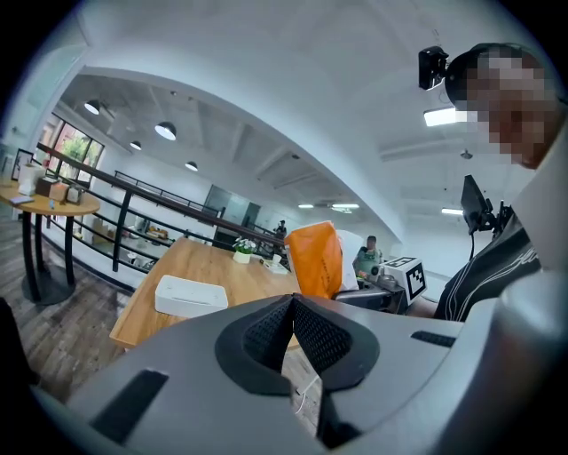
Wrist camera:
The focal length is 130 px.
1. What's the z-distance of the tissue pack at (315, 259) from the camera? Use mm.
170mm
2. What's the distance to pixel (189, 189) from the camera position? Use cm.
549.2cm
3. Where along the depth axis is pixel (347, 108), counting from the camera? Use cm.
188.1cm
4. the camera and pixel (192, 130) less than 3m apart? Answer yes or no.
No
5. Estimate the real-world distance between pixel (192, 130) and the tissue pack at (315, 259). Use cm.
635.1cm
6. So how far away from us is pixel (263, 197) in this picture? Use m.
7.071m
